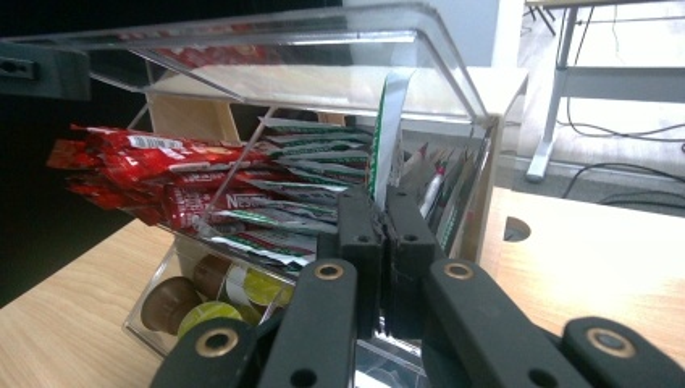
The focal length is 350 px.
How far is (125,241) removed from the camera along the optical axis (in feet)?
1.778

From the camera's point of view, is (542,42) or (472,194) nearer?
(472,194)

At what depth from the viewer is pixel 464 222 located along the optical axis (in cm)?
14.5

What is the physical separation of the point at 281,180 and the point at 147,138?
0.089 meters

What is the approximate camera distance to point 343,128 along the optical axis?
0.191 metres

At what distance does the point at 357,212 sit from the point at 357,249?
16 mm

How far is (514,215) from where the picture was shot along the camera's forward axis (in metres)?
0.463

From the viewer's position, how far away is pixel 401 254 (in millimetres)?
77

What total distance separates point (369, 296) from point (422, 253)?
0.63 inches

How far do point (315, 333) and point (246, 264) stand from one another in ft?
0.392

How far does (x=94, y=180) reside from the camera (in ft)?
0.714

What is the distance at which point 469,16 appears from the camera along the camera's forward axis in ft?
5.099

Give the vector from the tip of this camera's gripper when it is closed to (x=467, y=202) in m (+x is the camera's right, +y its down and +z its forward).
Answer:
(0.042, -0.003, 0.030)

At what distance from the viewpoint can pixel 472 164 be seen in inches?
5.85

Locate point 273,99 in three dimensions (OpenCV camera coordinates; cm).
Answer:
(-4.2, -5.7, 21.5)

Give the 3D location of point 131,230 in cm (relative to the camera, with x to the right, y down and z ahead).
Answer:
(-34.0, 6.0, 56.5)

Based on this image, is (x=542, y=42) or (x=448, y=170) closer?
(x=448, y=170)

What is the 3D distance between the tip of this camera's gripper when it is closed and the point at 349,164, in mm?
90

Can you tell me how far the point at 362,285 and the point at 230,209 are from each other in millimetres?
144

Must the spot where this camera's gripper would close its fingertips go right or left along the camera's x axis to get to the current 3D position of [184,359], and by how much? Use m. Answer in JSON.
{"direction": "left", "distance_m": 0.032}

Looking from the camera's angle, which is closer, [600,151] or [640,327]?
[640,327]

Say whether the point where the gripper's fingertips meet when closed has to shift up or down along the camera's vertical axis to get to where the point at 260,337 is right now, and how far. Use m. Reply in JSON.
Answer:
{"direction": "down", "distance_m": 0.017}

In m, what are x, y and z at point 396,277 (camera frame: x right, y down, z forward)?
(0.012, 0.019, 0.079)

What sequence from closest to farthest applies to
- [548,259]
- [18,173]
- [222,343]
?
1. [222,343]
2. [548,259]
3. [18,173]

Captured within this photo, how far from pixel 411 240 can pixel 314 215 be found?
106mm

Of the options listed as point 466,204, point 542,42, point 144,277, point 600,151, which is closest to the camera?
point 466,204

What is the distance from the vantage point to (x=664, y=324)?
316mm
